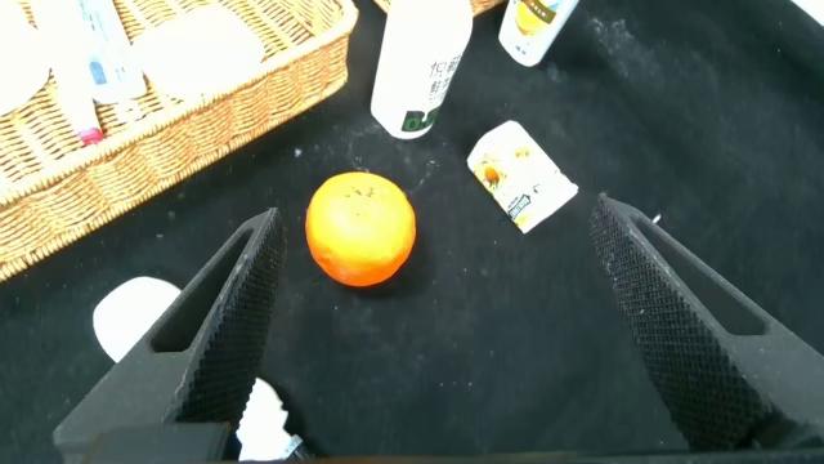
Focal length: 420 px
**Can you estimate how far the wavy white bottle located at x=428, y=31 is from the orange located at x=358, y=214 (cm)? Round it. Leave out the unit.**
13

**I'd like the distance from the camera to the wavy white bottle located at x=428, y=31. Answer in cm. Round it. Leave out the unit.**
27

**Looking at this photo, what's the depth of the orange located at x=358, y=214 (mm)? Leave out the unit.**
248

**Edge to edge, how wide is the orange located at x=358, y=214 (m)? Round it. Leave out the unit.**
0.07

